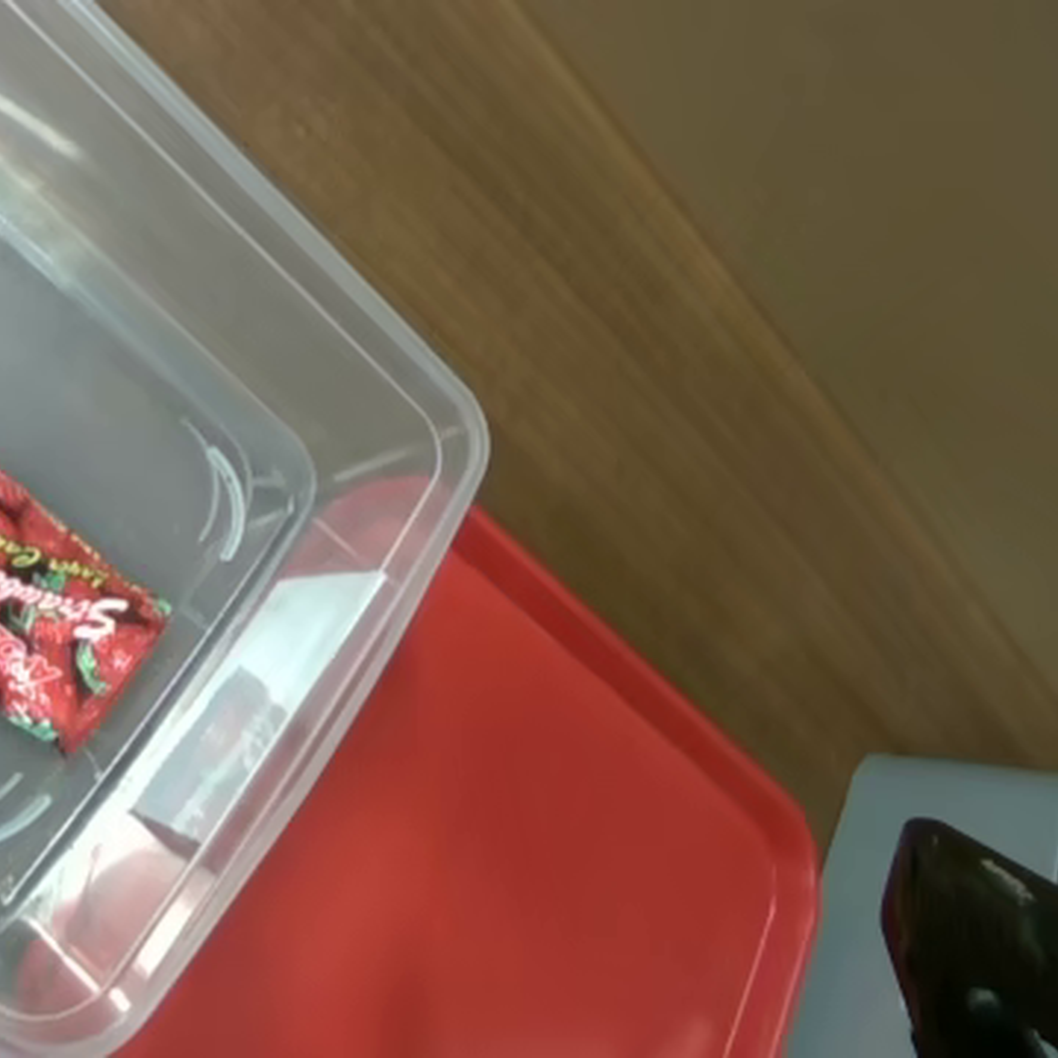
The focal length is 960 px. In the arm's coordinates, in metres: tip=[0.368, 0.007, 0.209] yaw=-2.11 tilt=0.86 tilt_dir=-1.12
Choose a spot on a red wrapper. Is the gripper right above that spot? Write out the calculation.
Red wrapper: pixel (48, 627)
Spot straight below the gripper: (16, 789)
Offset right in the picture ≈ 0.001 m
Offset up in the picture ≈ 0.046 m
Picture right, in the arm's axes = (cos(yaw), sin(yaw)) = (cos(-2.11), sin(-2.11)) = (-0.513, -0.858)
Picture up, in the arm's axes = (-sin(yaw), cos(yaw)) = (0.858, -0.513)
Move = offset right × picture right + offset up × picture up = 0.001 × (-0.513, -0.858) + 0.046 × (0.858, -0.513) = (0.039, -0.024) m
Target = tip + move = (0.368, 0.007) + (0.039, -0.024) = (0.407, -0.017) m
Length of the move = √(0.039² + (-0.024)²) = 0.046 m
Lined up (within 0.02 m)? 0.046 ≥ 0.02, so no
